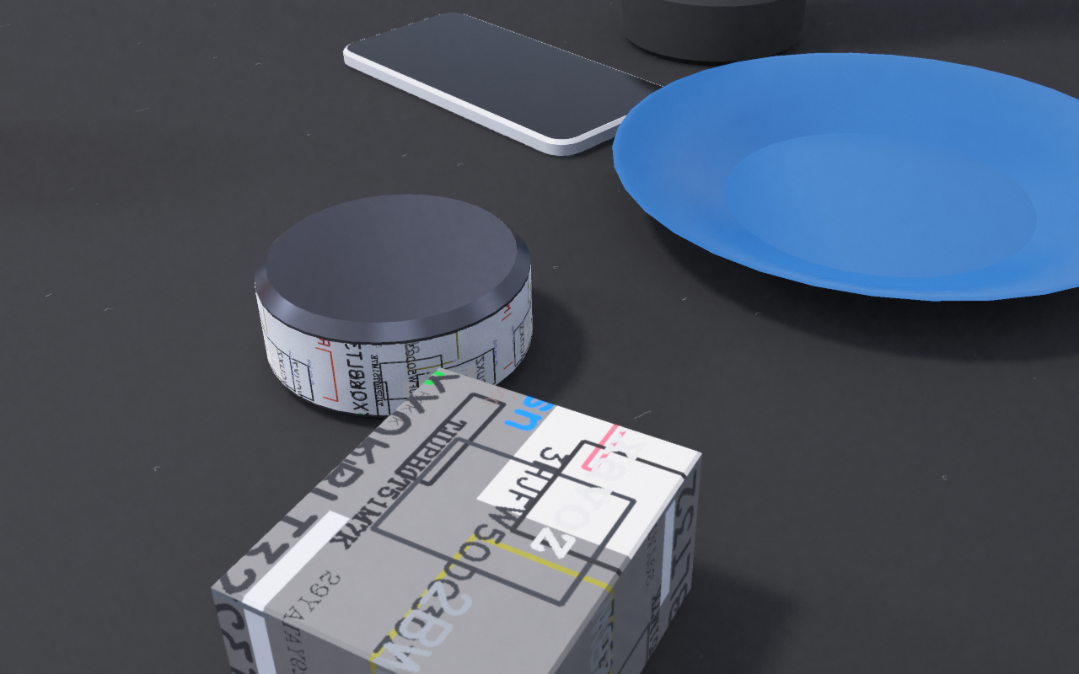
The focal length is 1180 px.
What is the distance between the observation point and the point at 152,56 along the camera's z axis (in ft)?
1.959

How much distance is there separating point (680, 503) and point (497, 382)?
106 mm

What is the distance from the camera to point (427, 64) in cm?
56.0

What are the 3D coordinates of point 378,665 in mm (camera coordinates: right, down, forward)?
(-30, 62, 220)

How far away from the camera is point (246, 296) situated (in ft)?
1.342

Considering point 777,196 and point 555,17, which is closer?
point 777,196

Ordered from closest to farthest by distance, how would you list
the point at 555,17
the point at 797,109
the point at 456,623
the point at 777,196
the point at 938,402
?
the point at 456,623 → the point at 938,402 → the point at 777,196 → the point at 797,109 → the point at 555,17

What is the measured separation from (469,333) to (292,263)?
0.062m

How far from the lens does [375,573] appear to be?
0.781 feet

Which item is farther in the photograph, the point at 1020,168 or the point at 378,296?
the point at 1020,168

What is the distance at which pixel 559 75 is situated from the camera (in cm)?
54.6

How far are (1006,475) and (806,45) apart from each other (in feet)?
1.067

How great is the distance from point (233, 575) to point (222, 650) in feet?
0.169

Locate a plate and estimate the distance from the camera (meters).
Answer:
(866, 173), 0.469 meters

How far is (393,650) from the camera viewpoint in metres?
0.222

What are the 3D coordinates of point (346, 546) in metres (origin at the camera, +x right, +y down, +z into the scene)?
(-0.040, 0.043, 0.245)

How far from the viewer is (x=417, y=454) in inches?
10.56

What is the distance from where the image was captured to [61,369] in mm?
375
